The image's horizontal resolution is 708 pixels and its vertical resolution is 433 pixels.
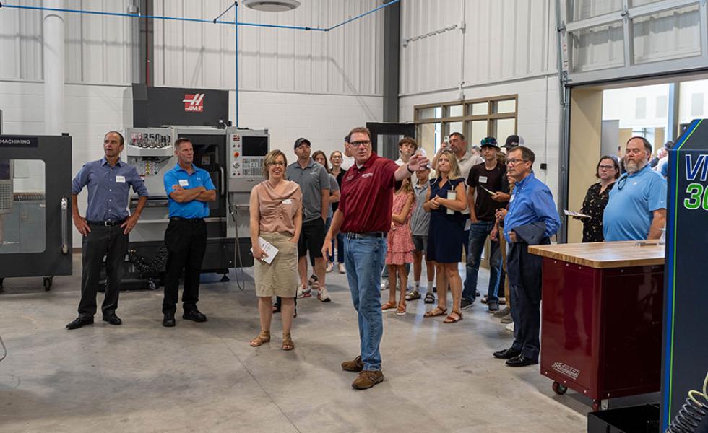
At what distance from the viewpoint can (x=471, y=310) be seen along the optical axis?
257 inches

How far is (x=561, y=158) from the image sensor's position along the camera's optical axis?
312 inches

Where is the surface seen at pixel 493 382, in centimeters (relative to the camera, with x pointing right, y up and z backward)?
(91, -108, -450)

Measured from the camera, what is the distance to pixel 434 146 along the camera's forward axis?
35.2ft

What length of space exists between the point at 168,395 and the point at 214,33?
7656mm

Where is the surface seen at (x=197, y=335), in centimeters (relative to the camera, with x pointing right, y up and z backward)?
(-127, -97, -561)

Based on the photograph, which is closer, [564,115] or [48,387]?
[48,387]

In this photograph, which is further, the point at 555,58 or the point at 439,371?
the point at 555,58

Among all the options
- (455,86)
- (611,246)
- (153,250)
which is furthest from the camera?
(455,86)

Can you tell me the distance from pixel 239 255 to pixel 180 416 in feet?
11.3

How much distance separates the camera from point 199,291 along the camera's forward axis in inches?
296

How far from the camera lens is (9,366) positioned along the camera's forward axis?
4.73 metres

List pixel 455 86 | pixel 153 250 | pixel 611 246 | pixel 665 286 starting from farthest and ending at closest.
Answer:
pixel 455 86 → pixel 153 250 → pixel 611 246 → pixel 665 286

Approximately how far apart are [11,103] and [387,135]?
5425 millimetres

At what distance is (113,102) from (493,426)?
8174 mm

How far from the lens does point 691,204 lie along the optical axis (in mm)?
2475

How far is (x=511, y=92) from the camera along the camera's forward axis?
884 cm

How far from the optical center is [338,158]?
902 cm

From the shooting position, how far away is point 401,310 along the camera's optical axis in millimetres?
6312

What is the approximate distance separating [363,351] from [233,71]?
24.3 feet

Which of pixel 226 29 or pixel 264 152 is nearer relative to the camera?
pixel 264 152

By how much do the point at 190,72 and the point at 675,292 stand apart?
9.17 meters

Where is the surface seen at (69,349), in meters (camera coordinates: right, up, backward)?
(-2.13, -1.00, -5.15)
